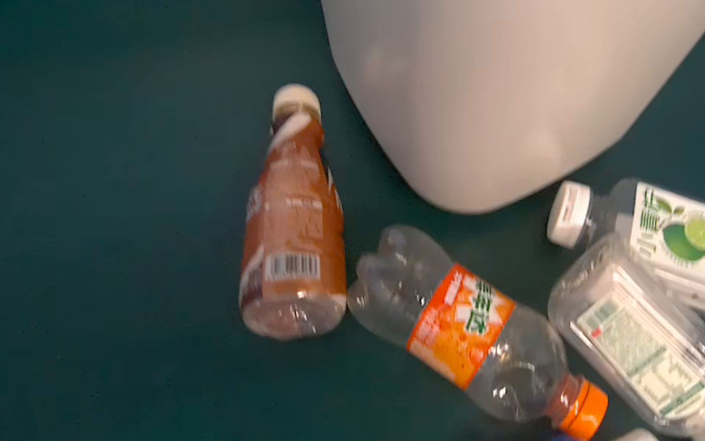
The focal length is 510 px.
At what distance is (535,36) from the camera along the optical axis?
0.182 metres

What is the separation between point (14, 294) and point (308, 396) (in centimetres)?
18.7

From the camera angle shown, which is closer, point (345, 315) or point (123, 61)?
point (345, 315)

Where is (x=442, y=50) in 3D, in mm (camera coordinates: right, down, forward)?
(39, -67, 209)

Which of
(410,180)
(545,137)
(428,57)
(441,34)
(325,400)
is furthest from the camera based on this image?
(410,180)

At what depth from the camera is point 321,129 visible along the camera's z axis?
0.360 meters

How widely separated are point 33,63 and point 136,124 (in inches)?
3.62

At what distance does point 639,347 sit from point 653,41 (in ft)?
0.498

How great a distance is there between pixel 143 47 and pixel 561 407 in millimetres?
384

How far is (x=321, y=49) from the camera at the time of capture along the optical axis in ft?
1.371

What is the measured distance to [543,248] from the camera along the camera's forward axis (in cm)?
34.1

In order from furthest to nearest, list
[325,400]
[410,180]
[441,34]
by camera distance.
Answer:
[410,180], [325,400], [441,34]

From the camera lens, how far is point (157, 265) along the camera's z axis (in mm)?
355

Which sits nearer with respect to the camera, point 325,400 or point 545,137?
point 545,137

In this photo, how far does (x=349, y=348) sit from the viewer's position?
32.5 cm

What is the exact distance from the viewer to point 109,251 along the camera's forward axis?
0.361m

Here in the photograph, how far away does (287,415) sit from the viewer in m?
0.313

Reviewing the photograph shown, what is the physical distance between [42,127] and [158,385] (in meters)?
0.194

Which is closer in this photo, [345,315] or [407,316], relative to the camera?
[407,316]

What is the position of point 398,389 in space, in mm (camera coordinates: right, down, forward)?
(31, 97, 313)

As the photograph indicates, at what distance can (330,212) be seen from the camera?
31.3cm

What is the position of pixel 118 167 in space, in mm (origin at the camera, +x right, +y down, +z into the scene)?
(-153, -34, 385)

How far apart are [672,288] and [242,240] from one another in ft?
0.923
